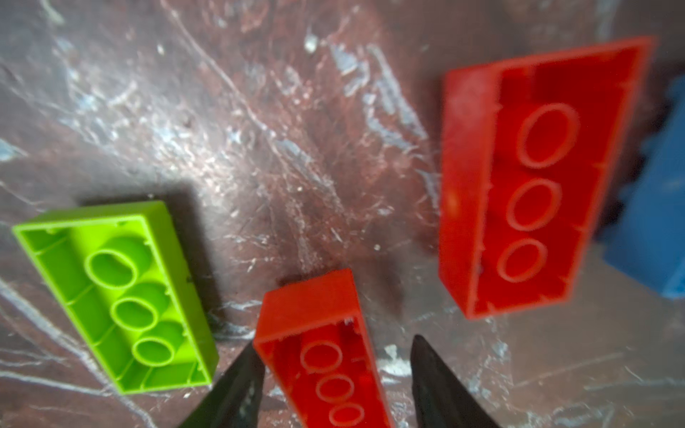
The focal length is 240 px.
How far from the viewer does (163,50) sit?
0.06 metres

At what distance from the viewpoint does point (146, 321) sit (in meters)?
0.08

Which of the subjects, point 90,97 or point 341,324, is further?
point 341,324

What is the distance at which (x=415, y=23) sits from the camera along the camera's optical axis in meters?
0.06

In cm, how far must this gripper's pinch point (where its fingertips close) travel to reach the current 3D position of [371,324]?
1.7

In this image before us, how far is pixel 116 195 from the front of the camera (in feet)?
0.24

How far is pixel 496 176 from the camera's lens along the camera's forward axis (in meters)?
0.06

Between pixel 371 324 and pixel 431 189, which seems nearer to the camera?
pixel 431 189

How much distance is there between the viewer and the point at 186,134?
0.07m

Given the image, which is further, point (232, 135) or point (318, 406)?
point (318, 406)

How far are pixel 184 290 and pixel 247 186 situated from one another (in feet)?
0.12

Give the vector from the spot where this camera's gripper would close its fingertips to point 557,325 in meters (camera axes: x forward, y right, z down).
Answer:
(0.020, 0.105, 0.001)

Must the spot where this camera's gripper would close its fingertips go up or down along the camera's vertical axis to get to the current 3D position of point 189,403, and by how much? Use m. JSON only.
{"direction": "down", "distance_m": 0.035}

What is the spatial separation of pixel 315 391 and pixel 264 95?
3.75 inches

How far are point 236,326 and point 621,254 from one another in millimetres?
149

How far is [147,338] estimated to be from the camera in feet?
0.26

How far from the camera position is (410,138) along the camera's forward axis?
0.242ft

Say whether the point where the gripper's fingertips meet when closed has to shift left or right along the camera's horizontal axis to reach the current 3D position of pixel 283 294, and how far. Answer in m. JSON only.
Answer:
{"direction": "left", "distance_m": 0.019}

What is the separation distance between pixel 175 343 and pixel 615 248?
0.16 meters

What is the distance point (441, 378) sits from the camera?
7.2 centimetres

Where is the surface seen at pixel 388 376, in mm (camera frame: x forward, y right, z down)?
(119, 25, 77)

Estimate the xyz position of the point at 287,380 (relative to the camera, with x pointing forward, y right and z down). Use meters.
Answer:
(0.080, -0.016, 0.053)

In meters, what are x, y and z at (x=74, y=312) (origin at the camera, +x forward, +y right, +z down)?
(0.072, -0.078, 0.029)

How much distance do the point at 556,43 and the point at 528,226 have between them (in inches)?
1.91

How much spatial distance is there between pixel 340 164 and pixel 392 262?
0.135 feet
